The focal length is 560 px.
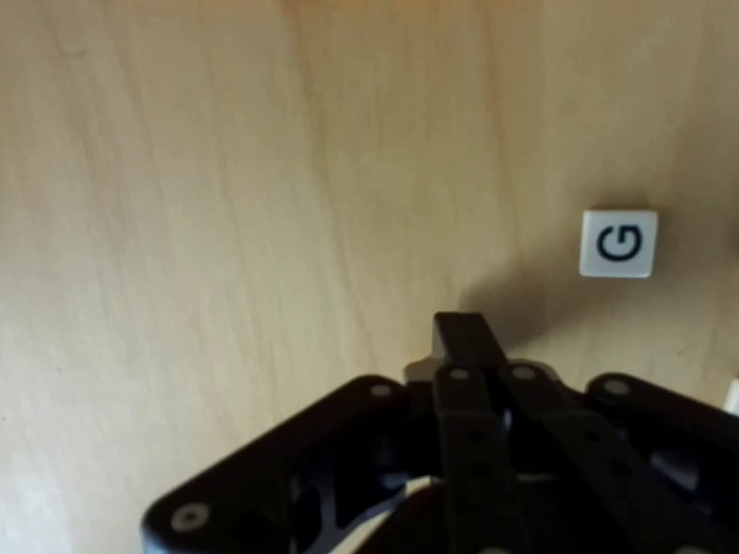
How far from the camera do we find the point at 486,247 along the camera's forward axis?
16.6cm

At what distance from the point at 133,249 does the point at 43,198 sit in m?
0.04

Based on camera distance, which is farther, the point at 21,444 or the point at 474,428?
the point at 21,444

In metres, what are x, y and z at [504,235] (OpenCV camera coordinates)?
(0.039, -0.012, 0.164)

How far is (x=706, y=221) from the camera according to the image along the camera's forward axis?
154mm

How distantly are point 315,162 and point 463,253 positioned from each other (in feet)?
0.17

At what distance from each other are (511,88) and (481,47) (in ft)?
0.04

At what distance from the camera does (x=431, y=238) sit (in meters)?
0.17

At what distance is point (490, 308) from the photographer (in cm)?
17.0

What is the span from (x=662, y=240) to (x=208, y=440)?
16.0 cm

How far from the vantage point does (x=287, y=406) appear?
0.19 m

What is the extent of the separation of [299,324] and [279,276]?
0.02 m

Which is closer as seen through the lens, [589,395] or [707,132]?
[589,395]

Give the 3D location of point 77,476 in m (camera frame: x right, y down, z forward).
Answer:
(-0.113, 0.078, 0.217)

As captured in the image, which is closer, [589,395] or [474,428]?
[474,428]

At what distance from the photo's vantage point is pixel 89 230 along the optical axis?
0.18 m

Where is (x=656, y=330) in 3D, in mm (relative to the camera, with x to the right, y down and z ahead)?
(82, 15, 164)

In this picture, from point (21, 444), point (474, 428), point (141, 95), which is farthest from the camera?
point (21, 444)

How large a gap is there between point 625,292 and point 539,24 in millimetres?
77

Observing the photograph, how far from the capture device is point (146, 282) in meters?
0.19

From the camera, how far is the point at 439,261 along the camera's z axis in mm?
169

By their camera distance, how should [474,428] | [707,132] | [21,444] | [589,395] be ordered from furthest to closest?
[21,444]
[707,132]
[589,395]
[474,428]

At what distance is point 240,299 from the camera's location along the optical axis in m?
0.18
